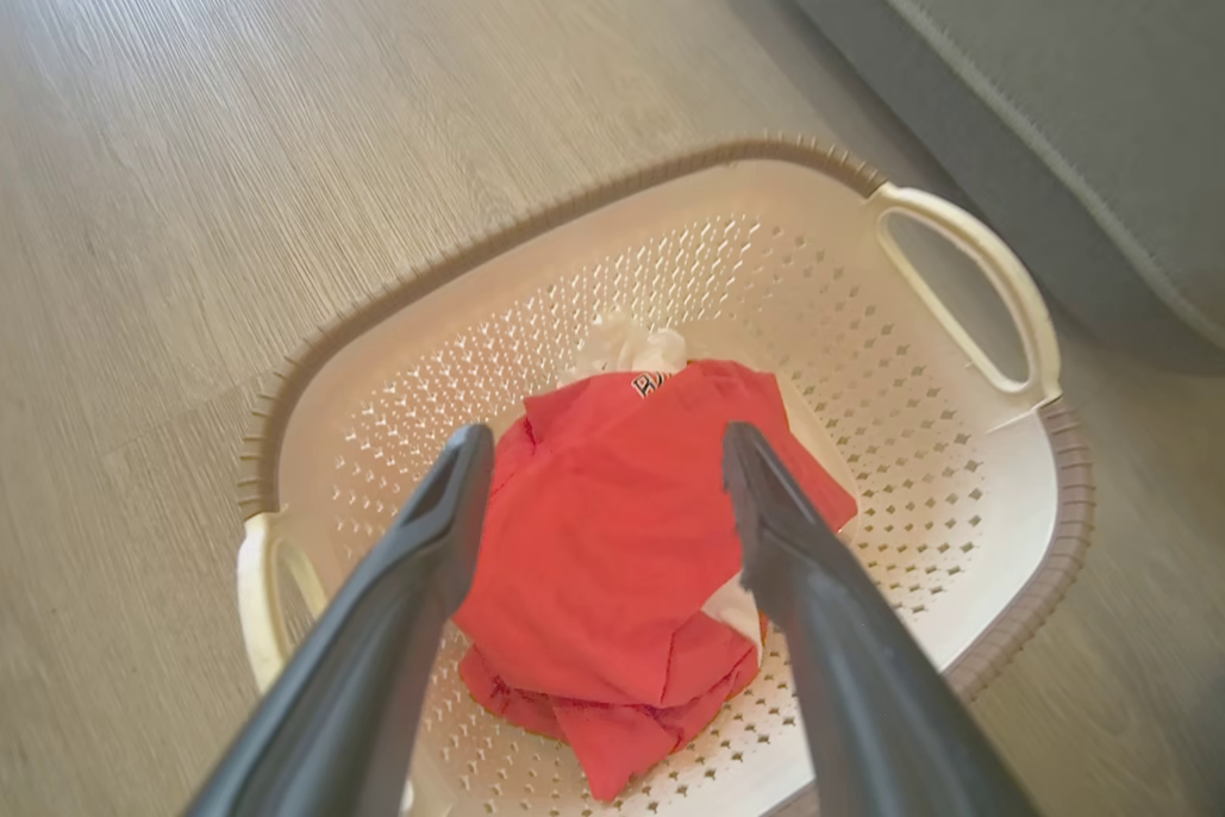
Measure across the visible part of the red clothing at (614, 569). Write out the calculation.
Actual size: about 23.1 cm
Endpoints: (499, 713), (771, 376)
Size in pixels = sqrt((771 - 499)^2 + (713 - 376)^2) = 433 px
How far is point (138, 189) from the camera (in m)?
0.404
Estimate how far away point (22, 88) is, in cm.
42.4
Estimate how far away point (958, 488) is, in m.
0.269
